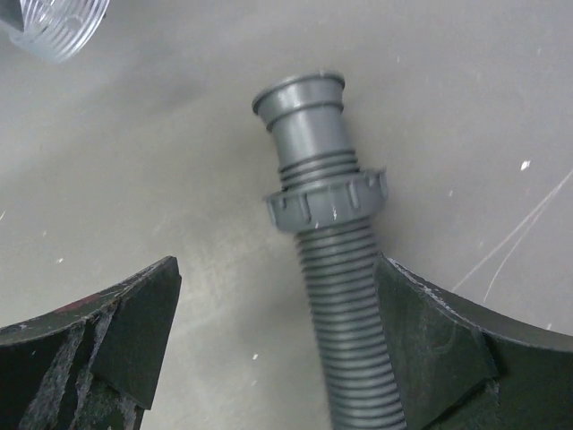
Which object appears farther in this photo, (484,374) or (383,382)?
(383,382)

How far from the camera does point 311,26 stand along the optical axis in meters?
0.24

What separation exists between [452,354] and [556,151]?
0.689 feet

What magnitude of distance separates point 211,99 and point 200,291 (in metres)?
0.13

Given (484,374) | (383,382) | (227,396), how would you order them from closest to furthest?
(484,374) → (383,382) → (227,396)

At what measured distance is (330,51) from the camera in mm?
236

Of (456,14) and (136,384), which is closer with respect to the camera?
(136,384)

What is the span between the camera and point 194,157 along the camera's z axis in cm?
23.2

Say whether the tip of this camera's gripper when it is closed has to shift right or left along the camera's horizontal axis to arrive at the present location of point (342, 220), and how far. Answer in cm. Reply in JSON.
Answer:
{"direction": "right", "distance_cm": 3.0}

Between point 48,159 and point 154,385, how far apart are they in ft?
0.62

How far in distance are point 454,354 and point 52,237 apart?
24.5cm

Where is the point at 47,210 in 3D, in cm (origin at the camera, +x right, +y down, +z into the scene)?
(-16.0, -0.5, 23.2)

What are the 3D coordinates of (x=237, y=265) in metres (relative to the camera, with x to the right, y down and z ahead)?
(-0.031, 0.030, 0.224)

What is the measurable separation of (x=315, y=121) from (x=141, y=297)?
0.12 metres

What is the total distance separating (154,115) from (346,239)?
0.16m

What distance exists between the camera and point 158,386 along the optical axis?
0.22 m

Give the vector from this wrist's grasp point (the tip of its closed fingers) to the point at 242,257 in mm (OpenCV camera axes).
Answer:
(-25, 5, 75)

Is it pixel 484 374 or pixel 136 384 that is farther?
pixel 136 384

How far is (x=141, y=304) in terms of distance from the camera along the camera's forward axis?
107 mm

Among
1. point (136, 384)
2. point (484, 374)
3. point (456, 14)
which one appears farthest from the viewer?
point (456, 14)

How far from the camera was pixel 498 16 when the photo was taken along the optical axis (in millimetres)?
235

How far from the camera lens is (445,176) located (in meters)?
0.23

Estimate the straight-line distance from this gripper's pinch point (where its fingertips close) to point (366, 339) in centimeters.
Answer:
6.3

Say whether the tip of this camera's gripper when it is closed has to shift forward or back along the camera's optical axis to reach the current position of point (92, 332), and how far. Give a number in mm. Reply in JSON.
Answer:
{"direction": "back", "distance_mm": 69}

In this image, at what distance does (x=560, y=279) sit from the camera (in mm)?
216

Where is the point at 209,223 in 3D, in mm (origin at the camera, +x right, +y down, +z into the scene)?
(-49, 4, 227)

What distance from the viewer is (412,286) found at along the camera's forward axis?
0.361 ft
